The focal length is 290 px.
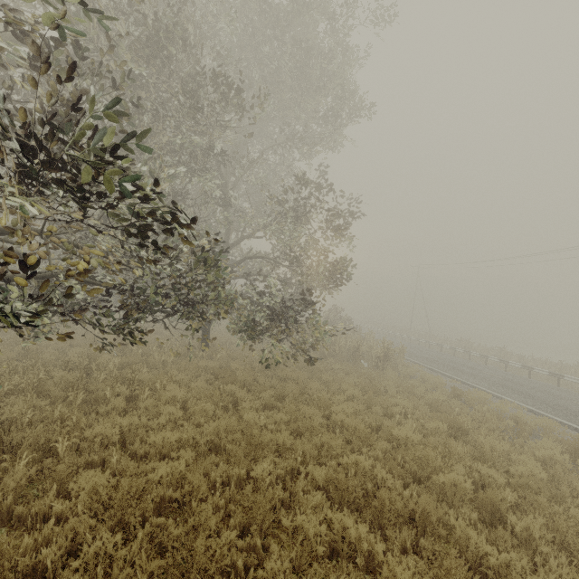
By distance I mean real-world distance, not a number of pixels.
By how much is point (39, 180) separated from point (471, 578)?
24.0ft

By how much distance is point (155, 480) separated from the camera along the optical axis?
15.2 feet

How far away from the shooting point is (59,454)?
504cm

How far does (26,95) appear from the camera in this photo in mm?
8680

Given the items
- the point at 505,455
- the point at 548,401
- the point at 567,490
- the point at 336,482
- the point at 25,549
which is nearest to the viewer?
the point at 25,549

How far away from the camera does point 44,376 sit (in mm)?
7918

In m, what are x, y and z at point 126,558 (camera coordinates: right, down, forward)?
(-1.93, 3.17, 3.41)

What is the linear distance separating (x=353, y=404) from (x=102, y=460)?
6.62 meters

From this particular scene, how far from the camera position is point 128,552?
3.30 m

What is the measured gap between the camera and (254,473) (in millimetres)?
5203

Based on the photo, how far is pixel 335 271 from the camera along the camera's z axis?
483 inches

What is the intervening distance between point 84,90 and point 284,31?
10.3 metres

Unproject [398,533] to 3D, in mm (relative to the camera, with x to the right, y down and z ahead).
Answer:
(1562, 3494, 4148)

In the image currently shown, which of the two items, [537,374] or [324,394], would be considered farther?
[537,374]

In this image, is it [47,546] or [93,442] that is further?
[93,442]

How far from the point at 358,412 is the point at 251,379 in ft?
12.5

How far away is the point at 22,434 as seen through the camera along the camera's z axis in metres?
5.07

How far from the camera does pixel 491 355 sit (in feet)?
89.3

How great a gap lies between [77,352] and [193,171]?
319 inches

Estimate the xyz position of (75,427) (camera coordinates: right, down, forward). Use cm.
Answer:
(-420, 271, 569)

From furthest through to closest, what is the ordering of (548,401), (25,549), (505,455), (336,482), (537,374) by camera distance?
(537,374) → (548,401) → (505,455) → (336,482) → (25,549)

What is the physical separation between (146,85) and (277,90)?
19.3 feet

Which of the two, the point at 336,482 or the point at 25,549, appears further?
the point at 336,482
